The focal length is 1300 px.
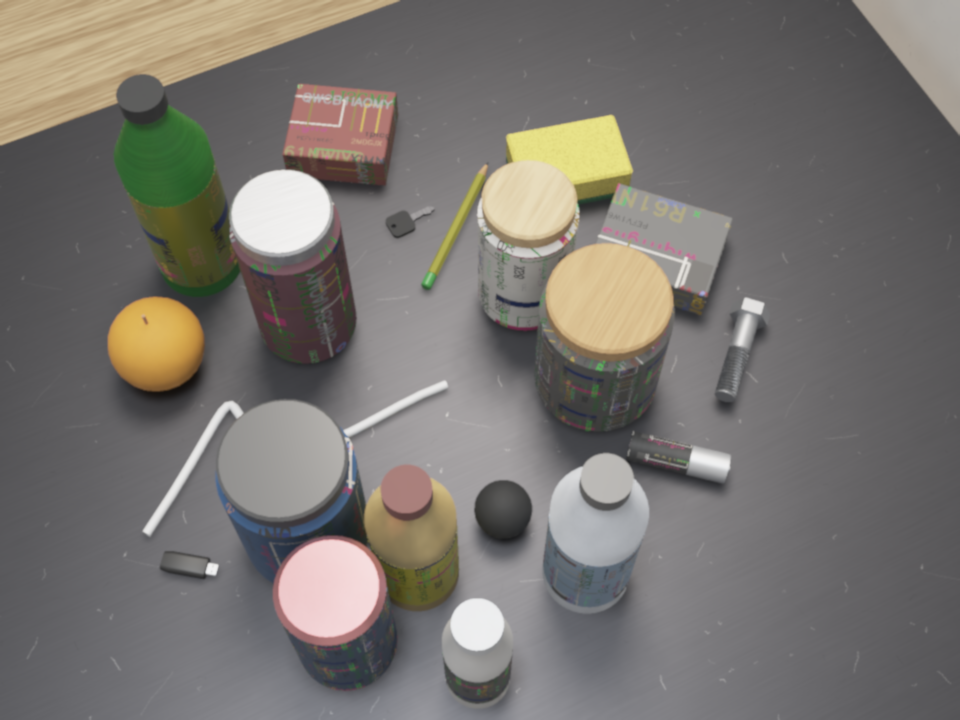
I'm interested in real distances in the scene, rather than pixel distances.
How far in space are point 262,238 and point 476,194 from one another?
0.789ft

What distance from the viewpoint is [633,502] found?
0.756 meters

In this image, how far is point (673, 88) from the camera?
107.2 centimetres

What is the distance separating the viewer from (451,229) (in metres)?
1.000

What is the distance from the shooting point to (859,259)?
997mm

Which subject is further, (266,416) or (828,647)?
(828,647)

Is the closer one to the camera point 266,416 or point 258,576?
point 266,416

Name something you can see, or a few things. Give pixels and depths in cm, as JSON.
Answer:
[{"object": "ball", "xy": [503, 509], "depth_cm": 86.4}, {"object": "plug", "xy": [188, 565], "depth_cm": 87.8}]

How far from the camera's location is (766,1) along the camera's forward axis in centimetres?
111.4

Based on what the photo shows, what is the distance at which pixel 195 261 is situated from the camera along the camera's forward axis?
93.8 cm

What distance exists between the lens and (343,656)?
30.21 inches

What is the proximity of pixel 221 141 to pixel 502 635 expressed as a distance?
50.1 cm

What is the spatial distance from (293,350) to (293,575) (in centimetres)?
22.1

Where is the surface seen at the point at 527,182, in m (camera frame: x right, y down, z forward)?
(0.032, -0.120, 0.874)

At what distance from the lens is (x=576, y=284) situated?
845mm

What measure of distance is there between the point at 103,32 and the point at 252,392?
55.59 inches

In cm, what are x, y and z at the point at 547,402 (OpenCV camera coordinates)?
(4.8, 3.0, 92.5)

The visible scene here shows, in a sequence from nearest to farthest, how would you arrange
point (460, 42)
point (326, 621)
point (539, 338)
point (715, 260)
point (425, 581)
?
point (326, 621) < point (425, 581) < point (539, 338) < point (715, 260) < point (460, 42)
